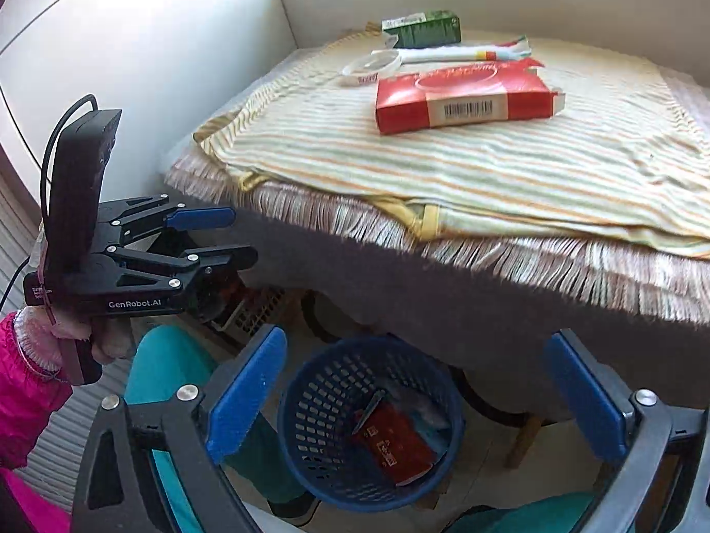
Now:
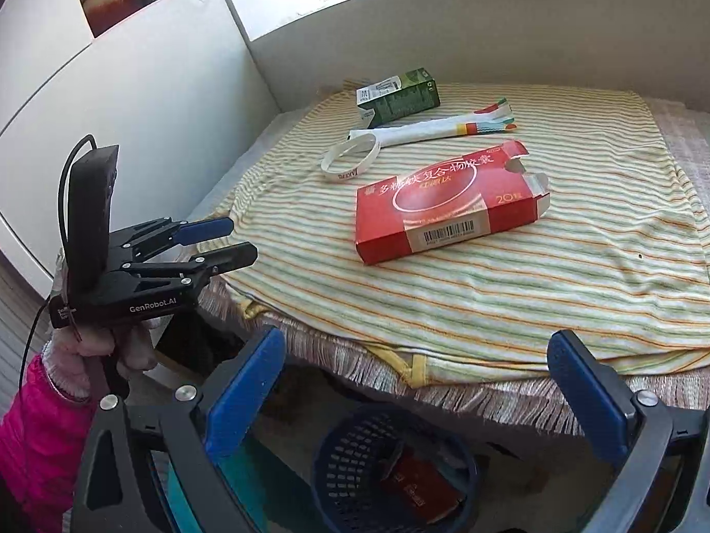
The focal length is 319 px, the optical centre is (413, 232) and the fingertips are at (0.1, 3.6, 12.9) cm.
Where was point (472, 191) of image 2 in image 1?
[493, 81]
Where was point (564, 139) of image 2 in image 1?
[578, 74]
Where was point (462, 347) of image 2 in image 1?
[479, 201]
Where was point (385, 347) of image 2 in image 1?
[394, 200]
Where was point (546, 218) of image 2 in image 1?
[561, 116]
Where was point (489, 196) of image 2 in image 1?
[508, 85]
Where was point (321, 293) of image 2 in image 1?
[330, 159]
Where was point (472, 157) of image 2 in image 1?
[492, 64]
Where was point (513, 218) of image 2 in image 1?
[530, 108]
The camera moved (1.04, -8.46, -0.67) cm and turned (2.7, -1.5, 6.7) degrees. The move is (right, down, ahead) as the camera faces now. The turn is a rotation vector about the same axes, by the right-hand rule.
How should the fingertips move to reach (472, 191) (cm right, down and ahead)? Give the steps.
In image 1: (493, 81)
Lens distortion: too large to triangulate
Depth by eye ≈ 23.5 cm
Right of the camera = (x − centre x) × depth ÷ focal length = (472 − 413) × 23.5 ÷ 319 = 4.3 cm
Down from the camera = (y − centre y) × depth ÷ focal length = (191 − 232) × 23.5 ÷ 319 = -3.0 cm
From the fingertips = (right, down, depth) − fingertips = (4.3, -3.0, 23.5) − (0.1, 3.6, 12.9) = (4.2, -6.6, 10.6) cm
Would the fingertips close on that exact spot? no
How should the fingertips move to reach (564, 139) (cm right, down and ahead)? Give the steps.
In image 1: (578, 74)
Lens distortion: too large to triangulate
Depth by eye ≈ 29.6 cm
Right of the camera ≈ 15.8 cm
Down from the camera ≈ -9.7 cm
From the fingertips = (right, down, depth) − fingertips = (15.8, -9.7, 29.6) − (0.1, 3.6, 12.9) = (15.7, -13.3, 16.7) cm
Would the fingertips close on that exact spot? no
